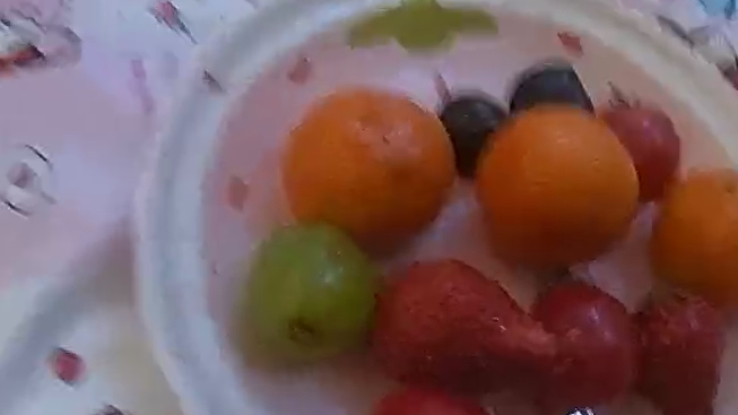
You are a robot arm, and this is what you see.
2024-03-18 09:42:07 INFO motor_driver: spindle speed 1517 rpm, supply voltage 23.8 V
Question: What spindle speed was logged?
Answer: The logged spindle speed was 1517 rpm.

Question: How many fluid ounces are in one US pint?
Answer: There are 16 US fluid ounces in one US pint.

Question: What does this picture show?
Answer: It shows a slightly blurry close-up of a pale round plate holding orange, red, green and dark-coloured fruit.

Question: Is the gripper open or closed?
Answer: Can't tell; no gripper is clearly visible.

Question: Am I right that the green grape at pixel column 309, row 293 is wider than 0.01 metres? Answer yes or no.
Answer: Yes

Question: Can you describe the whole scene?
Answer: A pale round plate holds several orange fruits, a green one, some red ones and a couple of dark ones. The plate rests on a light surface with a colourful printed pattern. The image is a bit blurry.

